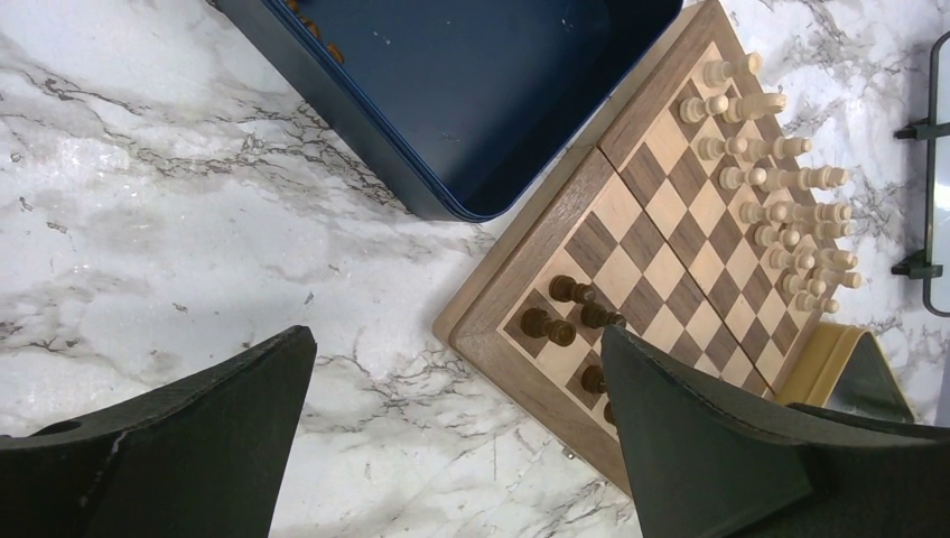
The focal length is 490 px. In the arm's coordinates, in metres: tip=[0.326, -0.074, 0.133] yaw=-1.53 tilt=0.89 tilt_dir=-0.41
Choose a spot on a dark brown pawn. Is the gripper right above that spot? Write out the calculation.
Dark brown pawn: pixel (542, 327)
Where the gripper would land: (354, 292)
Offset right in the picture ≈ 0.090 m
Offset up in the picture ≈ -0.021 m
Picture right, in the arm's axes = (cos(yaw), sin(yaw)) = (cos(-1.53), sin(-1.53)) = (0.041, -0.999)
Picture up, in the arm's axes = (-sin(yaw), cos(yaw)) = (0.999, 0.041)
Move = offset right × picture right + offset up × picture up = 0.090 × (0.041, -0.999) + (-0.021) × (0.999, 0.041) = (-0.017, -0.091) m
Target = tip + move = (0.326, -0.074) + (-0.017, -0.091) = (0.309, -0.165) m
Distance to move = √((-0.017)² + (-0.091)²) = 0.093 m
Lined up (within 0.02 m)? 0.093 ≥ 0.02, so no
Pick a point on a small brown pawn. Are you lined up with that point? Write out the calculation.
Small brown pawn: pixel (592, 322)
Where the gripper would land: (354, 292)
Offset right in the picture ≈ 0.132 m
Offset up in the picture ≈ -0.022 m
Picture right, in the arm's axes = (cos(yaw), sin(yaw)) = (cos(-1.53), sin(-1.53)) = (0.041, -0.999)
Picture up, in the arm's axes = (-sin(yaw), cos(yaw)) = (0.999, 0.041)
Move = offset right × picture right + offset up × picture up = 0.132 × (0.041, -0.999) + (-0.022) × (0.999, 0.041) = (-0.017, -0.133) m
Target = tip + move = (0.326, -0.074) + (-0.017, -0.133) = (0.309, -0.207) m
Distance to move = √((-0.017)² + (-0.133)²) = 0.134 m
Lined up (within 0.02 m)? 0.134 ≥ 0.02, so no
